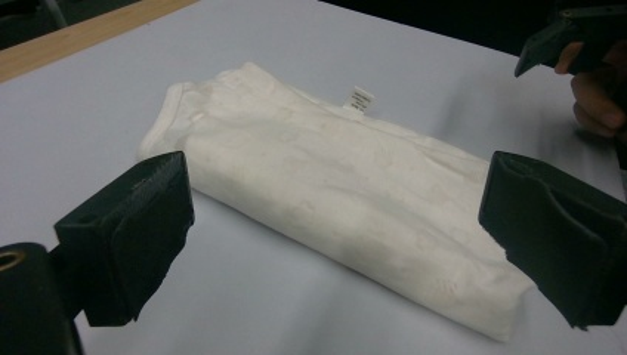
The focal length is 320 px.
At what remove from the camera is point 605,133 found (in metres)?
0.264

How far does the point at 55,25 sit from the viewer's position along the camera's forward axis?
1447mm

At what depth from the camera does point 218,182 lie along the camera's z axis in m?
0.200

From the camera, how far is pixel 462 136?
0.922 feet

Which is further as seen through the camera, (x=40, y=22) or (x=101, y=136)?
(x=40, y=22)

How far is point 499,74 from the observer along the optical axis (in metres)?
0.363

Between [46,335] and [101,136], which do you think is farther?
[101,136]

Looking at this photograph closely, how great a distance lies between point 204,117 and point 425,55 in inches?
10.89

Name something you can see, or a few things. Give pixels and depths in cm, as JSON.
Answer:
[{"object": "small label", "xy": [360, 98], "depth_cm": 28.2}, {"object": "cloth", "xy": [333, 184], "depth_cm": 19.8}]

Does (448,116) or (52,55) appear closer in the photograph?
(448,116)

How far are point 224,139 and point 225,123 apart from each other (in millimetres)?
25

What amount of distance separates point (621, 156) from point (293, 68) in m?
0.313

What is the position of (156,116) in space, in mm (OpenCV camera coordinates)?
(-132, -51, 269)

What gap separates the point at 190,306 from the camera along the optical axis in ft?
0.550

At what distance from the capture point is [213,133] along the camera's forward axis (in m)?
0.217

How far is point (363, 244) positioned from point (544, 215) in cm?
11.5

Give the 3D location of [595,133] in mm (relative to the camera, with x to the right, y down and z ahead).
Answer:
(267, -41, 299)

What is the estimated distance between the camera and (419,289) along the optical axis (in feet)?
0.562
